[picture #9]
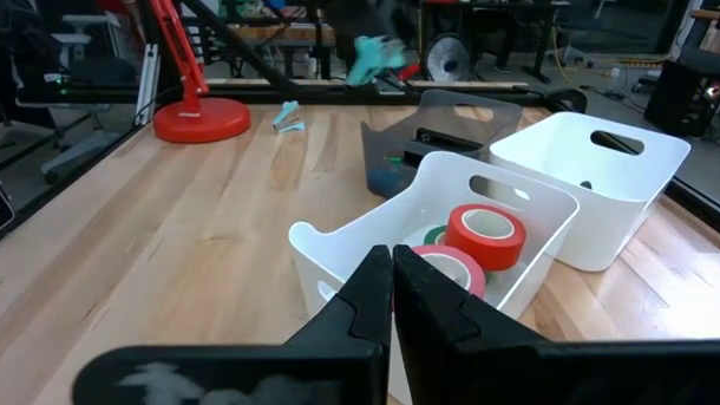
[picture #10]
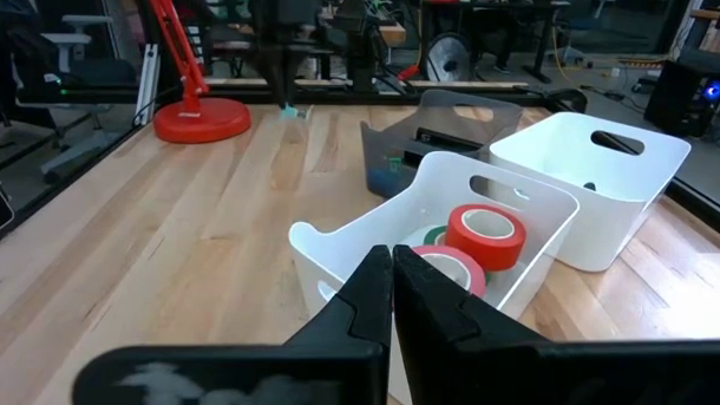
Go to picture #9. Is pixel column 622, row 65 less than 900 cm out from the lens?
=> yep
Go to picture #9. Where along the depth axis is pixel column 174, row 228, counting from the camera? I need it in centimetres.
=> 38.9 cm
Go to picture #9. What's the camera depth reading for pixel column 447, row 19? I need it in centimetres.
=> 335.1 cm
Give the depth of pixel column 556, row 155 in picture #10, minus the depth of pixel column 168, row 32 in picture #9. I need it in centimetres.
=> -10.3 cm
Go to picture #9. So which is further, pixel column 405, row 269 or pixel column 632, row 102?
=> pixel column 632, row 102
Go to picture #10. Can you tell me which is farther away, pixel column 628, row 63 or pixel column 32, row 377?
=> pixel column 628, row 63
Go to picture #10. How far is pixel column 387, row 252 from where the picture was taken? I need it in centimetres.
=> 10.2 cm
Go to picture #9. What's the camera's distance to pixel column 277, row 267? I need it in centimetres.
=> 34.3 cm
